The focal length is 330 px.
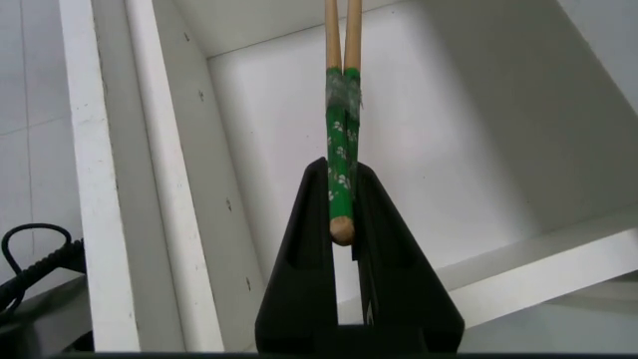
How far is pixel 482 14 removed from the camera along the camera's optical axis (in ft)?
1.138

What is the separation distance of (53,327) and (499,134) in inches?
23.34

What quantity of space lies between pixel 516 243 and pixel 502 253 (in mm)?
55

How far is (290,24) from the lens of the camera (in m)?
0.350

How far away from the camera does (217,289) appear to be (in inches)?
6.76

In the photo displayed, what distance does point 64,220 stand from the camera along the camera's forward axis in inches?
28.74

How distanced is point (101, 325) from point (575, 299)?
0.259 m

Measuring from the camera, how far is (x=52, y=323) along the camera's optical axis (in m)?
0.433

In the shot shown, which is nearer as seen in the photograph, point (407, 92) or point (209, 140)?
point (209, 140)

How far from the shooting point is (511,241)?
0.283 m

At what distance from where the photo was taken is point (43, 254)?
71.3 cm

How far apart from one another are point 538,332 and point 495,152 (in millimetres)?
156

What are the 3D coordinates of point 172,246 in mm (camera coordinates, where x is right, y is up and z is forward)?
(-74, -35, 169)

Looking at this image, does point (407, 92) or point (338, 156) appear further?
point (407, 92)

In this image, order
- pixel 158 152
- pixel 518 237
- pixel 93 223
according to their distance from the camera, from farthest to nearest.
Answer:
pixel 518 237 → pixel 158 152 → pixel 93 223

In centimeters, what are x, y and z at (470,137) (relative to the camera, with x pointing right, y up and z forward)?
(15.2, 4.3, 31.2)

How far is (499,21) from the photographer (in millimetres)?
343

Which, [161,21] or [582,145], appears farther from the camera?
[582,145]

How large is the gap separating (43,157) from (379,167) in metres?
0.847

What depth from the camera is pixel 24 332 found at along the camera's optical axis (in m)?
0.431

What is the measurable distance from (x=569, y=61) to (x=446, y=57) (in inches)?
4.80

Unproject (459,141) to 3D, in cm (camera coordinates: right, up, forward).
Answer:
(14.1, 3.9, 31.3)

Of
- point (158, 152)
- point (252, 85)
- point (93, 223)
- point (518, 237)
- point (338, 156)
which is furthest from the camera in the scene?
point (252, 85)
